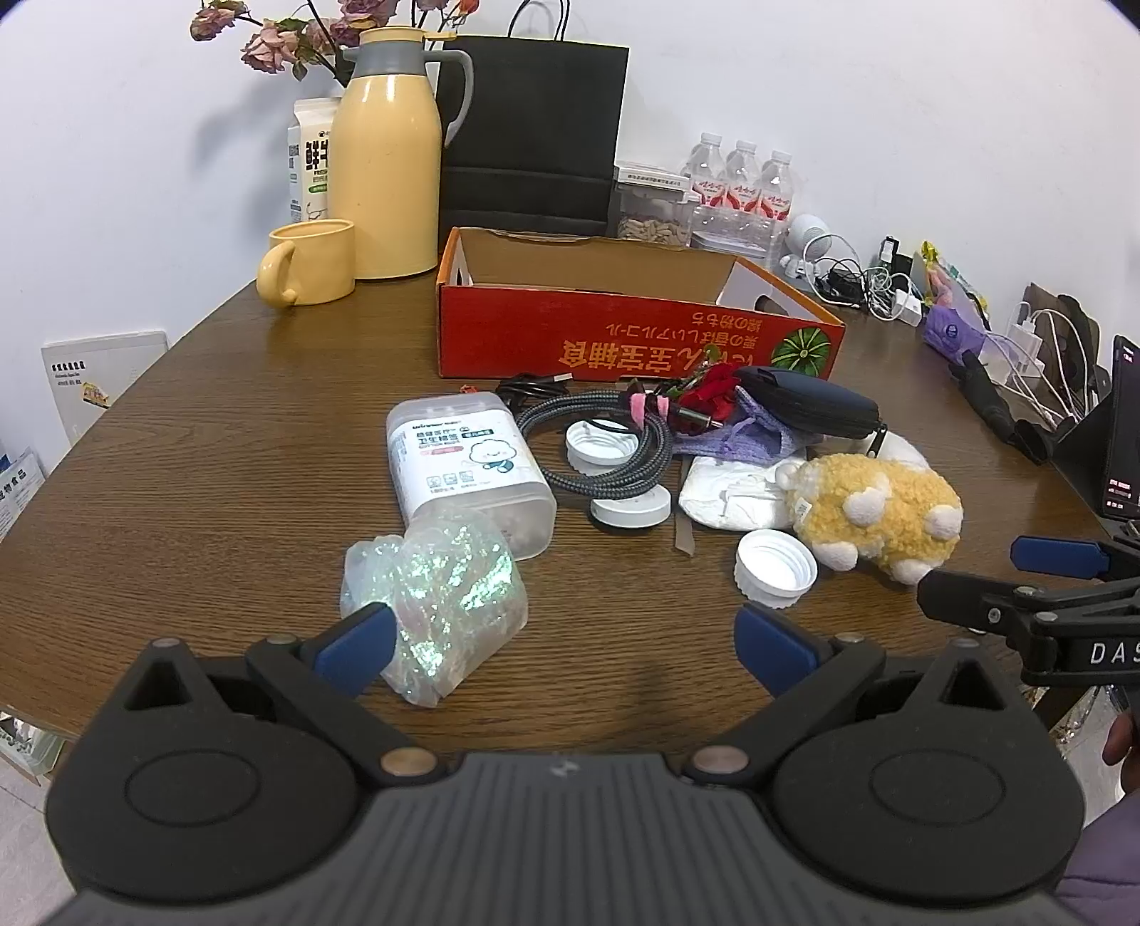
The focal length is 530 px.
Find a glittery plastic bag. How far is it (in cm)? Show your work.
Pixel: (449, 580)
Edge pixels: (394, 535), (480, 662)
Size in the image = √((480 − 394)² + (662 − 535)²) = 153 px
Real size ≈ 5.0 cm
Distance = focal length × real size / size in the image = 530 × 5.0 / 153 = 17.3 cm
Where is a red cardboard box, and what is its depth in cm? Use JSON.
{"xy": [599, 310], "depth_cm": 35.5}
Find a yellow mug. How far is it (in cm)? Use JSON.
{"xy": [311, 261], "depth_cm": 46.3}
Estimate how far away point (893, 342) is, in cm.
64.5
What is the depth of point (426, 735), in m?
0.168
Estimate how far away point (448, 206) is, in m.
0.656
